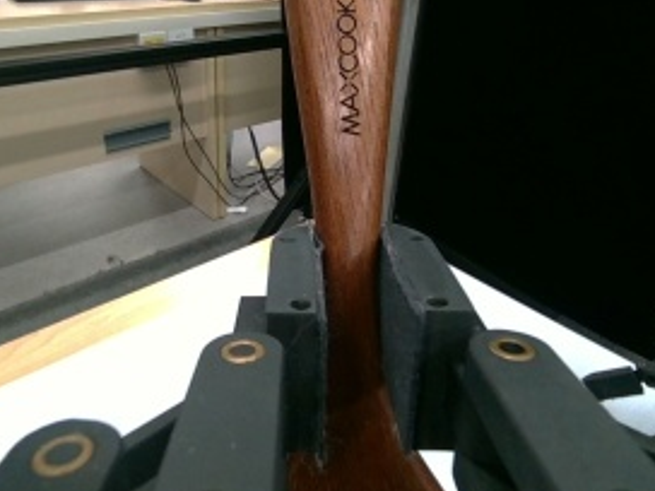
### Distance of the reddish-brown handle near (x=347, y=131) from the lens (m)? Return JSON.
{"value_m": 0.091}

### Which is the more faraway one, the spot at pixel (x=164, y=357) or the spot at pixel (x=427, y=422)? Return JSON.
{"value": "spot at pixel (x=164, y=357)"}

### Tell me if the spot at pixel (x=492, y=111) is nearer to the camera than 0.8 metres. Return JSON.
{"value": false}

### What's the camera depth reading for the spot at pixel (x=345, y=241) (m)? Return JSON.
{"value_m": 0.095}

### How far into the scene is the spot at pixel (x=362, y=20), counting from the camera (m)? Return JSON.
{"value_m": 0.087}

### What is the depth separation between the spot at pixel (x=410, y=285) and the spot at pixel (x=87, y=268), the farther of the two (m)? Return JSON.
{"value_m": 1.483}

